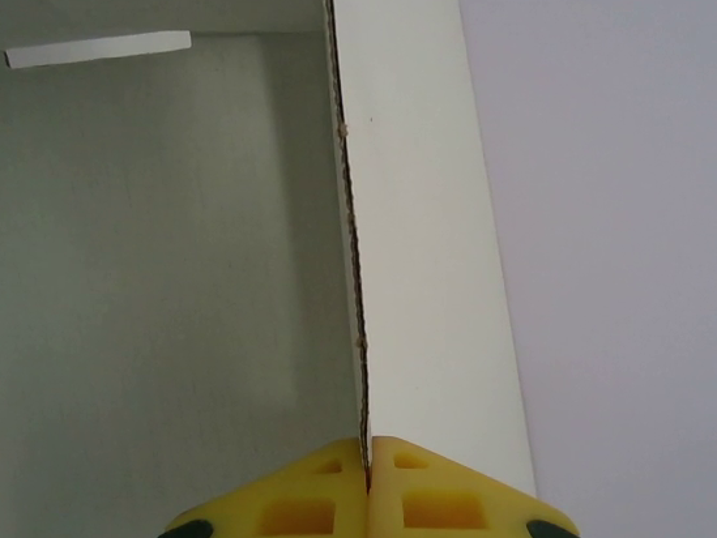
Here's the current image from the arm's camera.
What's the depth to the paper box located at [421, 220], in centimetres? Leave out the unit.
36.0
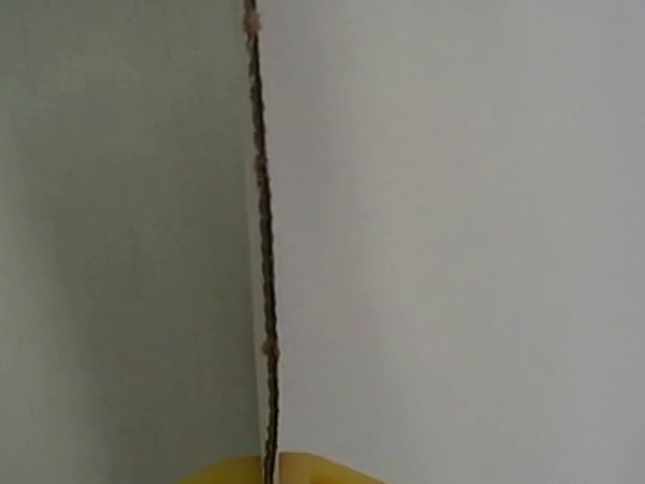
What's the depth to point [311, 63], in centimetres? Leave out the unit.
23.4
